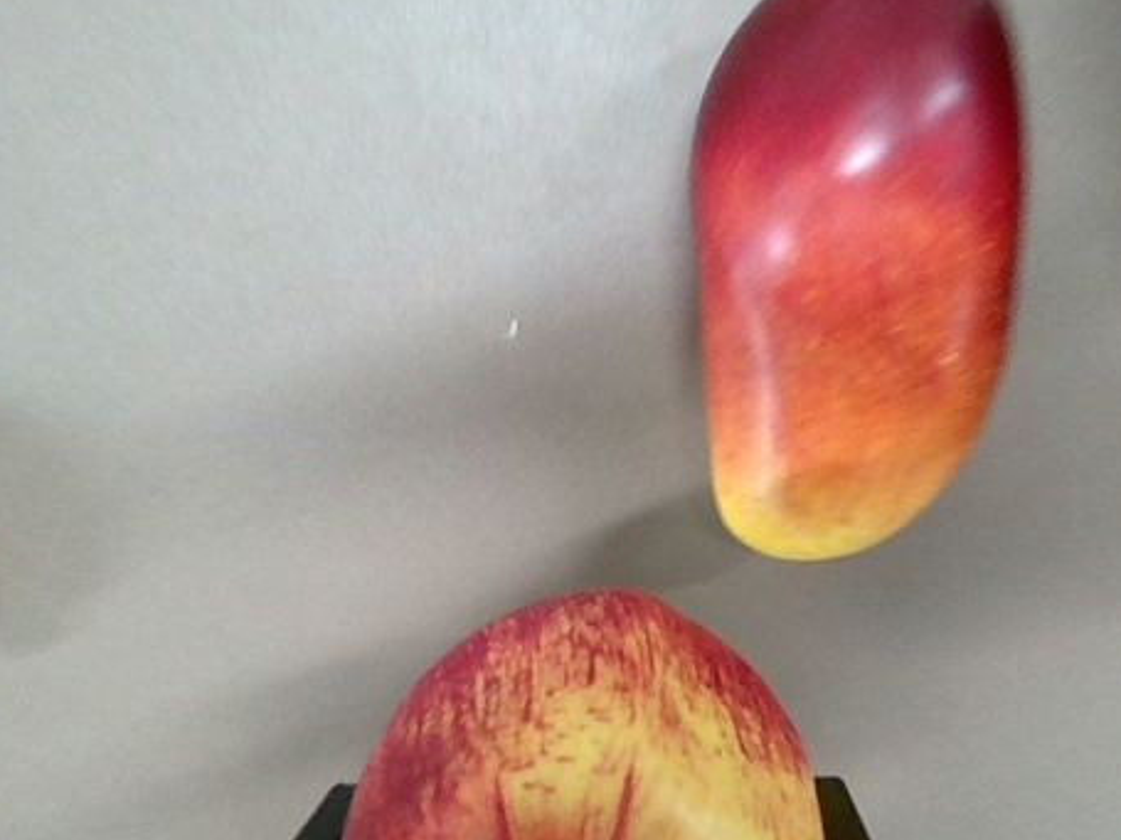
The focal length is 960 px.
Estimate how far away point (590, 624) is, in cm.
14.0
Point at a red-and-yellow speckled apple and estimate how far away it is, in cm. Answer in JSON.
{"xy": [577, 819], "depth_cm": 11.1}
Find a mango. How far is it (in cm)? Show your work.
Position in the image: (856, 254)
Edge pixels: (696, 246), (1021, 230)
Apparent size = √((1021 - 696)² + (246 - 230)²) = 325 px
Physical size ≈ 5.9 cm
Distance from the camera = focal length · physical size / apparent size = 960 · 5.9 / 325 = 17.4 cm
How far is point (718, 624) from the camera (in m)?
0.24
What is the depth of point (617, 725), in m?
0.12
